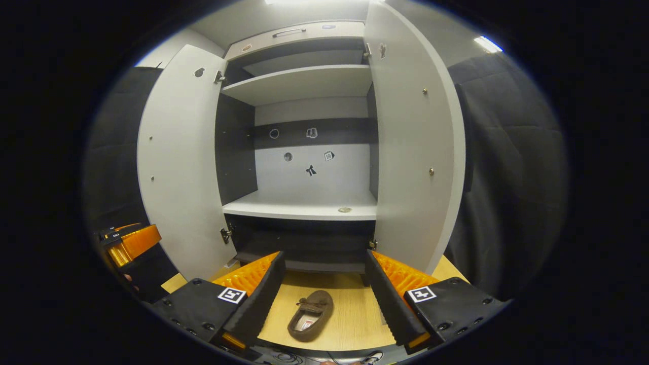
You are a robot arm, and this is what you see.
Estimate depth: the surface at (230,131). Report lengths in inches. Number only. 18.9
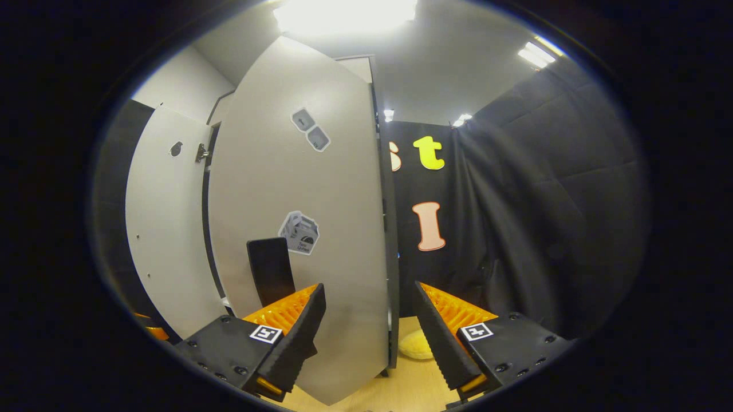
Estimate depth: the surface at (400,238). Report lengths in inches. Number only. 37.7
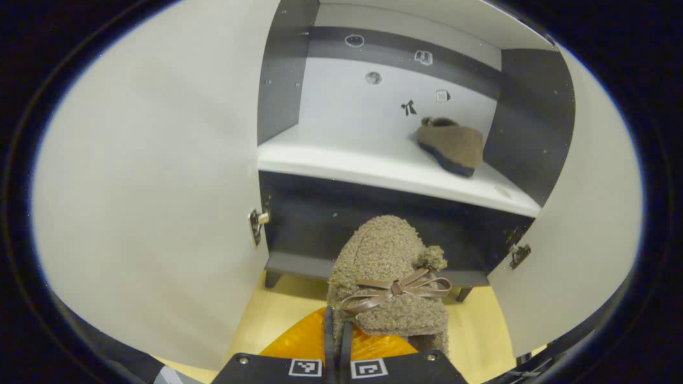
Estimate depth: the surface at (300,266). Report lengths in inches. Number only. 11.6
